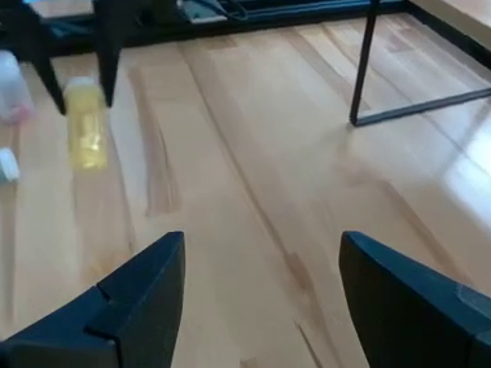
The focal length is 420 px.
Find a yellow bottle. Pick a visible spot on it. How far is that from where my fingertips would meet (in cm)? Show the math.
Where the fingertips would meet: at (273, 252), depth ≈ 10.9 cm
Yellow bottle: at (82, 93), depth ≈ 27.2 cm
Forward = object depth − fingertip depth = 27.2 − 10.9 = 16.3 cm
Right of the fingertips ≈ -10.8 cm
Down from the fingertips ≈ -7.5 cm
Straight-line distance = √(forward² + right² + down²) = √(16.3² + (-10.8)² + (-7.5)²) = 20.9 cm
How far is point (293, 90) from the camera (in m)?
0.465
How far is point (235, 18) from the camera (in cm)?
54.3
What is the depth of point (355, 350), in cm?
25.9
